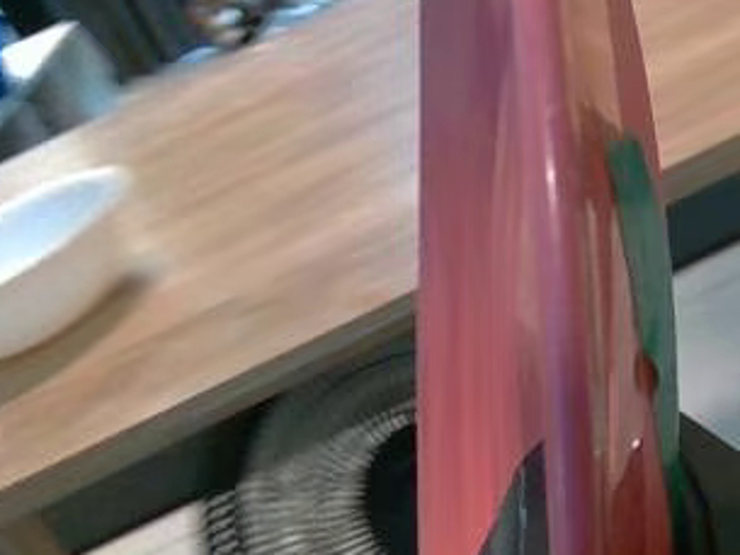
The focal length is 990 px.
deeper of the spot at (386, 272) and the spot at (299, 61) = spot at (299, 61)
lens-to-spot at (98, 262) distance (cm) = 57.4
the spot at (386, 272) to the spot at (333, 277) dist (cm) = 3.2
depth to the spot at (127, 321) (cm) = 55.7
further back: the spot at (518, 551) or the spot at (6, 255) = spot at (6, 255)
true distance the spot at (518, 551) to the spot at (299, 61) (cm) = 85.8
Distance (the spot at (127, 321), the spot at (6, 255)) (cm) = 9.9
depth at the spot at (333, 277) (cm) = 50.6
